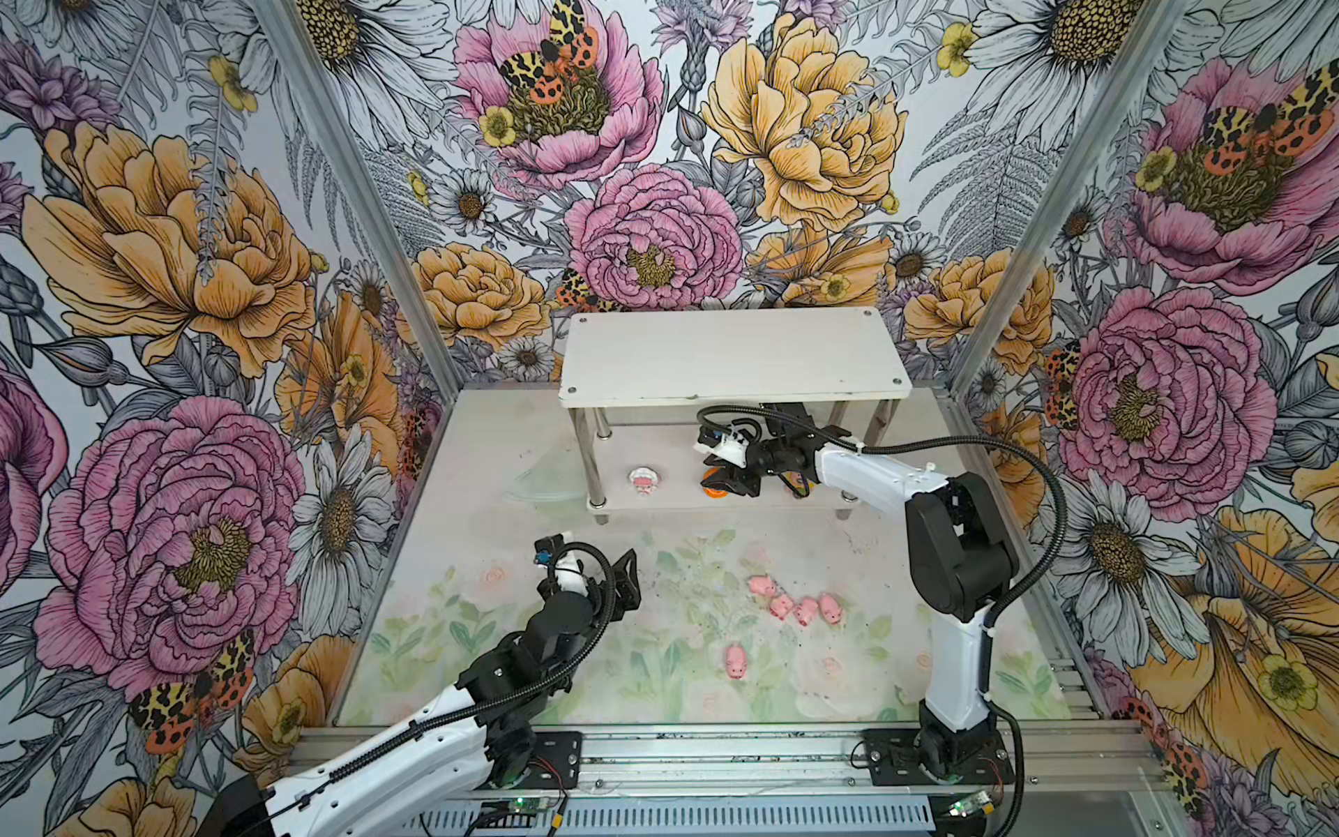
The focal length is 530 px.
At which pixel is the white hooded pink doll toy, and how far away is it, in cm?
(644, 480), 92.2 cm
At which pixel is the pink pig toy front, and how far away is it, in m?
(736, 660), 0.826 m
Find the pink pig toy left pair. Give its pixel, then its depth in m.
(780, 606), 0.874 m
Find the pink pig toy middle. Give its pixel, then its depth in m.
(805, 610), 0.870 m
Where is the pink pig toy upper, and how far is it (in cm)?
(763, 585), 90.0 cm
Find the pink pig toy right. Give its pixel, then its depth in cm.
(827, 605), 88.3 cm
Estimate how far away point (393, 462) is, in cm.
101.9
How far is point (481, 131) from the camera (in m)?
0.85
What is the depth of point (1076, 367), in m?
0.91
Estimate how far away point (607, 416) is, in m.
1.02
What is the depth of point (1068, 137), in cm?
87.0
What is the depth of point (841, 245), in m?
1.01
